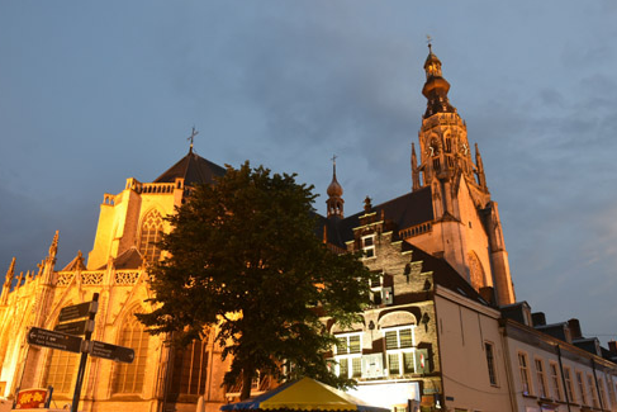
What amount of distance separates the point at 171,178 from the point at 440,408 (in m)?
31.1

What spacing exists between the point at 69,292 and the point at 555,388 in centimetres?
2946

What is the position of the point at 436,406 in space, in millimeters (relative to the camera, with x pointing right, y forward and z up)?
(4759, 16672, -7442)

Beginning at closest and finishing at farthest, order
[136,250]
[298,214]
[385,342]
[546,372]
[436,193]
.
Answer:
[298,214] < [385,342] < [546,372] < [136,250] < [436,193]

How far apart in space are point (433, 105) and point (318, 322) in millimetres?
55449

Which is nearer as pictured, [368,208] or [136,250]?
[368,208]

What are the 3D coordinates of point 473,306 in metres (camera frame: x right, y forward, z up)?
(7.30, 20.24, -4.45)

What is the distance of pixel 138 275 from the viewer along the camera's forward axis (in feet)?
97.5

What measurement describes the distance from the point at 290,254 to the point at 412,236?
3416 cm

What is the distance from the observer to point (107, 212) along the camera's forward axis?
38179mm

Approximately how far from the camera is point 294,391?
38.9ft

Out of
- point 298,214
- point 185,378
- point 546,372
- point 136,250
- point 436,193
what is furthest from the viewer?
point 436,193

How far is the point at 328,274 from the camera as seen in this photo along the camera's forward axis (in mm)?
16260

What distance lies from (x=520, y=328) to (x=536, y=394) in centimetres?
312

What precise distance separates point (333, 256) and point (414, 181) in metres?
50.0

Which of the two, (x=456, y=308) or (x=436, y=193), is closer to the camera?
(x=456, y=308)

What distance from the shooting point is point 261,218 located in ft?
50.3

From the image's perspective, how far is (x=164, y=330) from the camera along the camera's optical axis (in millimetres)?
15849

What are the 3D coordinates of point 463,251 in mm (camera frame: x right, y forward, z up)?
(14413, 42979, -4297)

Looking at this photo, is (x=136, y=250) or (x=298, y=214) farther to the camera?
(x=136, y=250)

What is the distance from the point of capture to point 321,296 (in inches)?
639

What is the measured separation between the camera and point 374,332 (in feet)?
65.5

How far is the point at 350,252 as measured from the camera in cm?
1790
